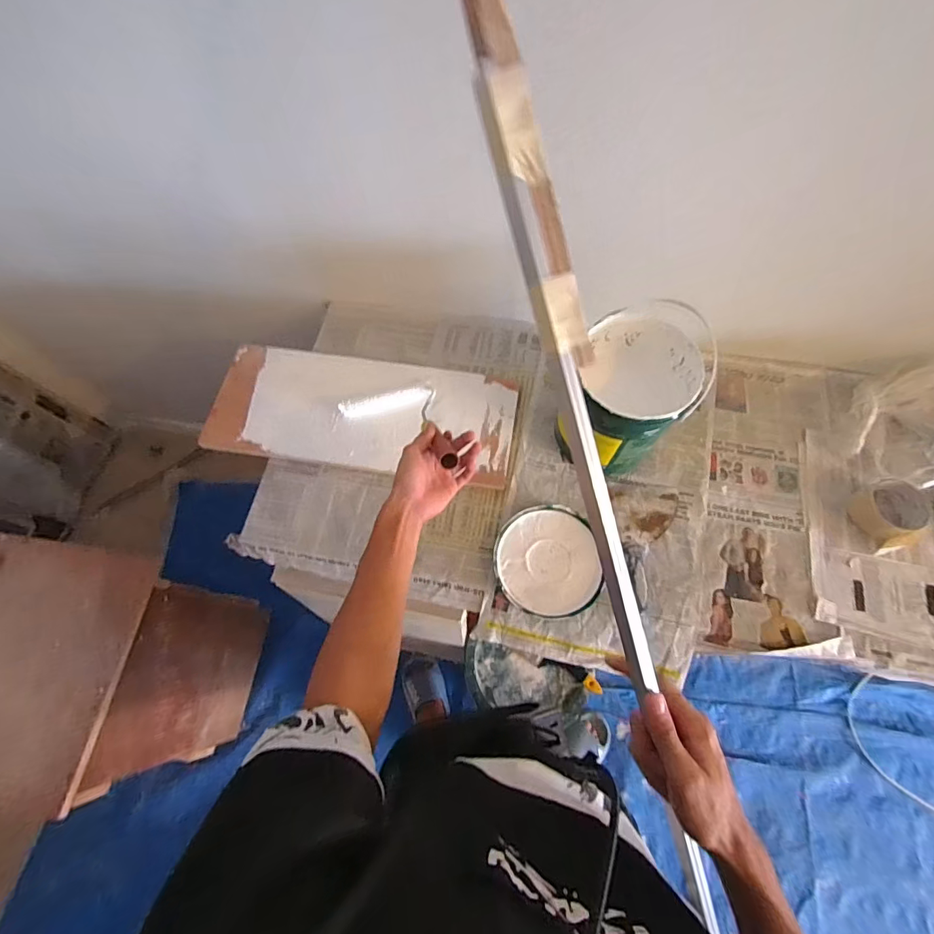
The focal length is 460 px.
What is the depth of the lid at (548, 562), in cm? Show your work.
Opposite edges: (550, 506), (550, 618)
Physical size: about 17.4 cm
Size in the image = 618 - 506 = 112 px
Depth = focal length * physical size / size in the image = 460 * 17.4 / 112 = 71.5 cm
